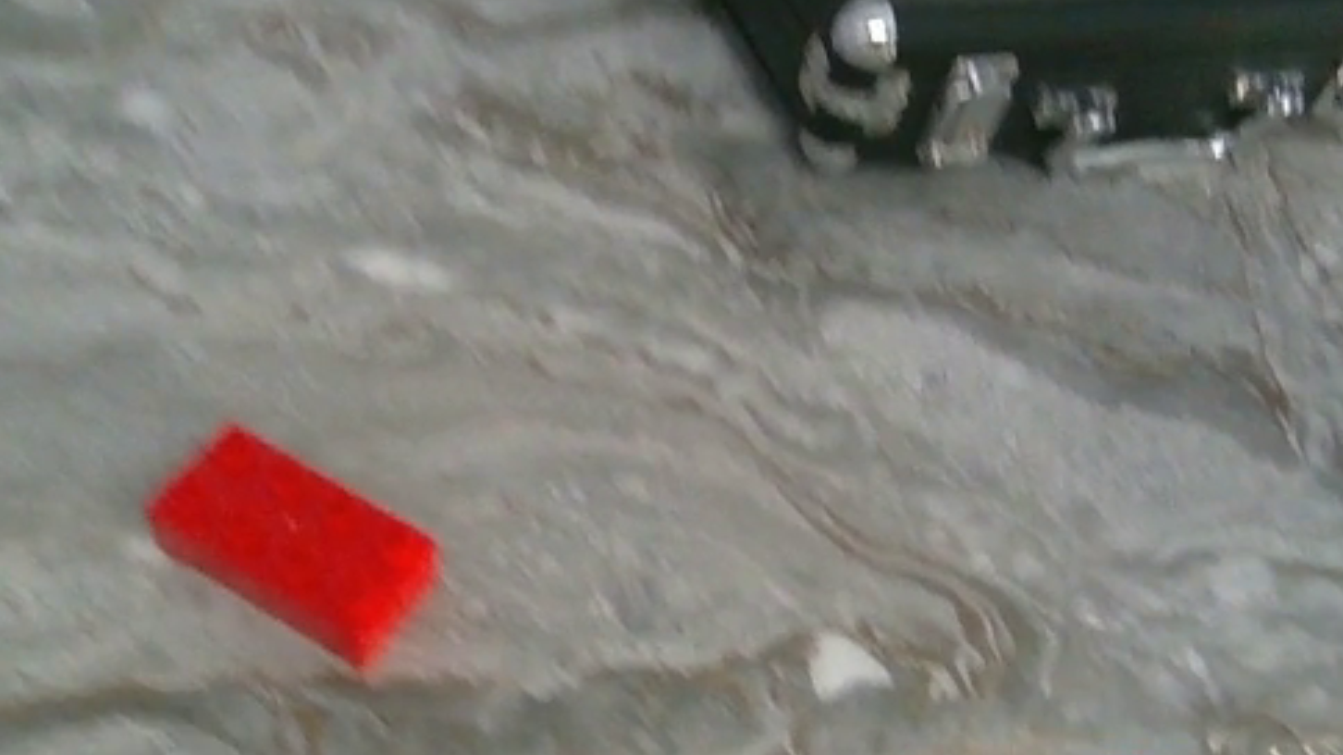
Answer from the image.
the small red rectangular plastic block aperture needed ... 1.4 in.
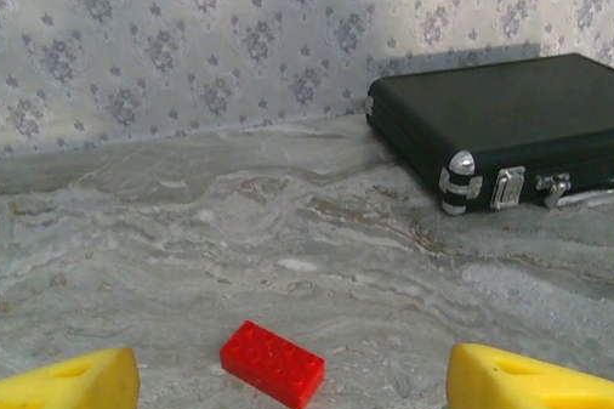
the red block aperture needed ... 1.4 in.
